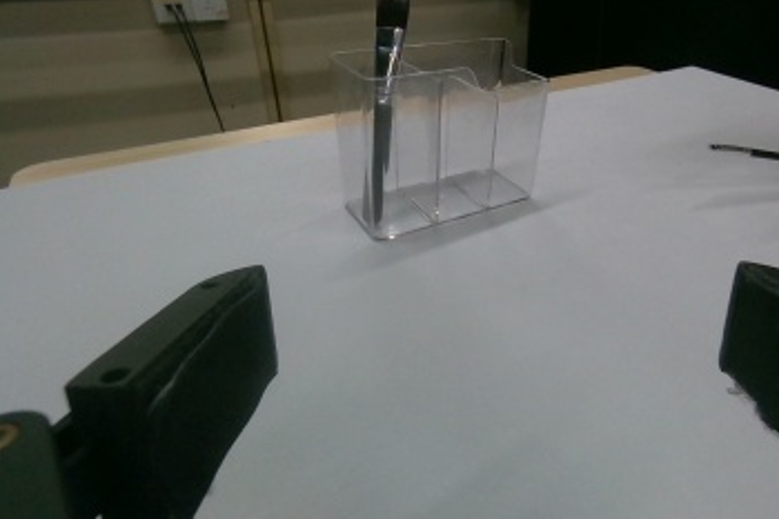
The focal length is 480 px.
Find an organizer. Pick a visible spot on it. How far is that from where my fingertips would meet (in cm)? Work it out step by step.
Where the fingertips would meet: pixel (494, 279), depth ≈ 11.2 cm
Organizer: pixel (437, 125), depth ≈ 27.6 cm
Ahead = object depth - fingertip depth = 27.6 - 11.2 = 16.4 cm
Right of the fingertips ≈ -1.7 cm
Down from the fingertips ≈ -7.8 cm
Total distance = √(ahead² + right² + down²) = √(16.4² + (-1.7)² + (-7.8)²) = 18.2 cm
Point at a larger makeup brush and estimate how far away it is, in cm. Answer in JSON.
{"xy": [386, 36], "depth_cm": 28.7}
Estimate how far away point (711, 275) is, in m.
0.287
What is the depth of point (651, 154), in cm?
43.1
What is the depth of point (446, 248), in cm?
30.0
